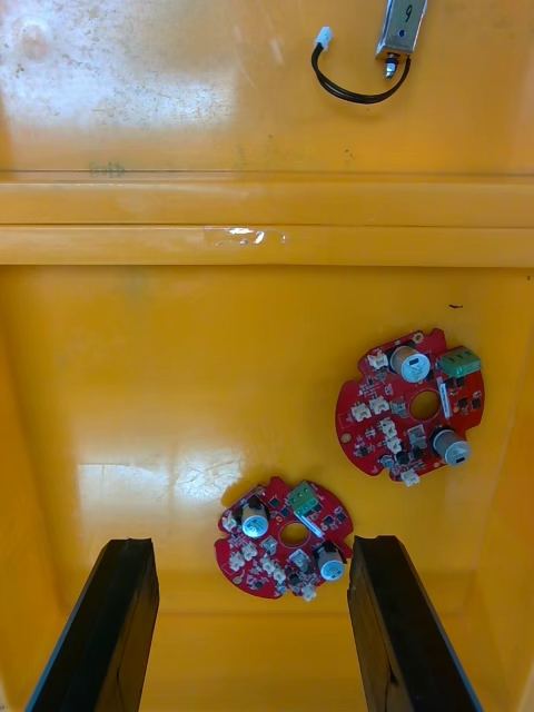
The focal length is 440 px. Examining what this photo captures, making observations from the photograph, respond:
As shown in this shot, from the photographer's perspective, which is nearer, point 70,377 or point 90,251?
point 90,251

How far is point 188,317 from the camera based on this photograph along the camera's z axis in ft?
0.799

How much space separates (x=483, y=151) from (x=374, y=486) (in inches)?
7.99

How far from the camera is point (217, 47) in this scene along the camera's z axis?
0.198 metres

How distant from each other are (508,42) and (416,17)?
1.98 inches

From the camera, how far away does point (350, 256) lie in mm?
167

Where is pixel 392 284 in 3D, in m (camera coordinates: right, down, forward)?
(0.073, -0.033, 0.236)

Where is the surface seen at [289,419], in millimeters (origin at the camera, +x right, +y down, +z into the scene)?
(20, 45, 266)

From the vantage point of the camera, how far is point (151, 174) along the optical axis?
0.216 m

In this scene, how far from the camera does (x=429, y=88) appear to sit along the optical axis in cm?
20.3

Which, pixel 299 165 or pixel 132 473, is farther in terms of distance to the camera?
pixel 132 473

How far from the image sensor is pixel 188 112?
20.7 cm

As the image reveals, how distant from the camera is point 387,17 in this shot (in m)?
0.183

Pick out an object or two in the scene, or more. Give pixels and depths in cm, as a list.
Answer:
- round red circuit board [285, 536]: 29.2 cm

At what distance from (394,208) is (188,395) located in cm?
15.7

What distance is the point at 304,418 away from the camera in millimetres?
266

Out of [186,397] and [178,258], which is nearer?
[178,258]

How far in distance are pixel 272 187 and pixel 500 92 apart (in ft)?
0.437
